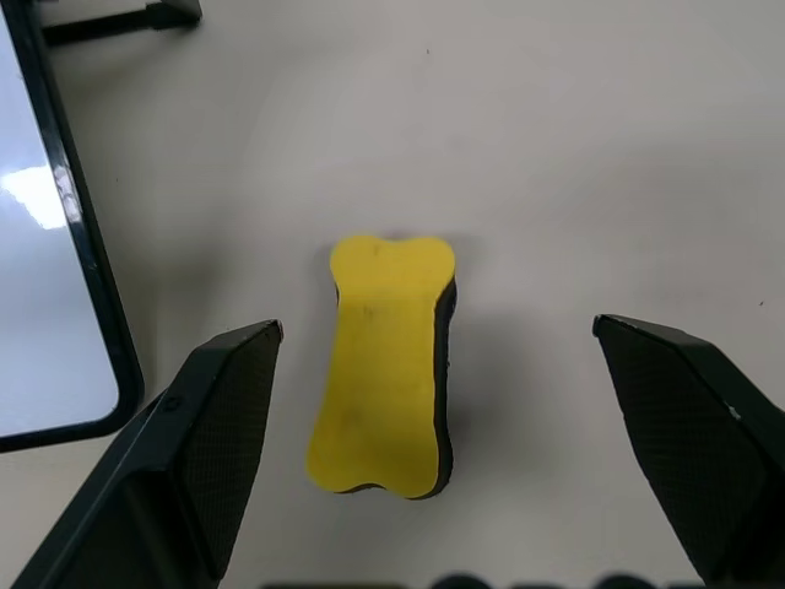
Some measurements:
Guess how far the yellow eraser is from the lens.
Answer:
I'd estimate 12.5 cm.
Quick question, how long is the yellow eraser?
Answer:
6.6 cm.
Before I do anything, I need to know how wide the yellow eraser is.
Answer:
3.1 cm wide.
